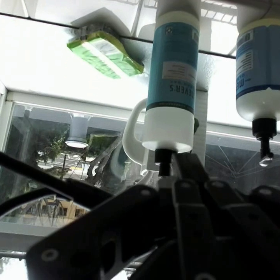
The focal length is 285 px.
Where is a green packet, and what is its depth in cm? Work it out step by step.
Position in the image: (105, 54)
Edges: (78, 29), (137, 75)
Apparent size = √((137 − 78)² + (75 − 29)²) = 75 px
Physical size ≈ 12.2 cm
Depth = focal length × physical size ÷ apparent size = 285 × 12.2 ÷ 75 = 46.4 cm
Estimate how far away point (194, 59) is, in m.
0.35
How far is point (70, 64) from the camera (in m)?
0.52
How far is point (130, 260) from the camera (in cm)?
11.4
